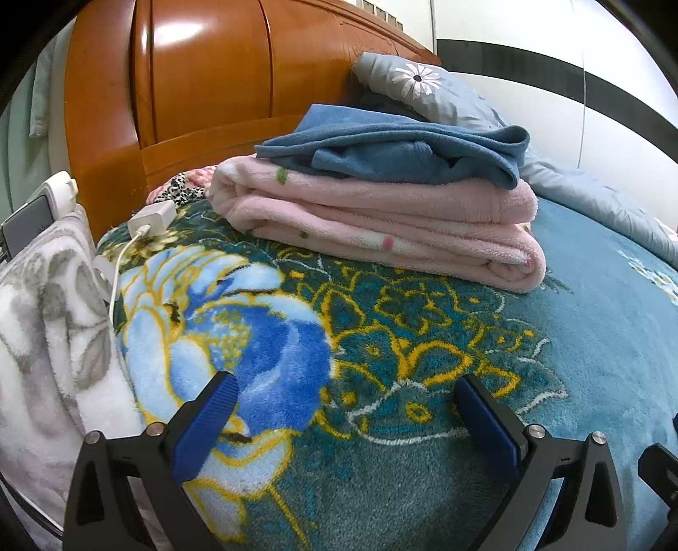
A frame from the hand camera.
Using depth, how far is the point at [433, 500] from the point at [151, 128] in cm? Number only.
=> 54.1
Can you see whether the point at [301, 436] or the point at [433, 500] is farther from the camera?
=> point at [301, 436]
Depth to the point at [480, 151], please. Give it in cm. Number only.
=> 12.1
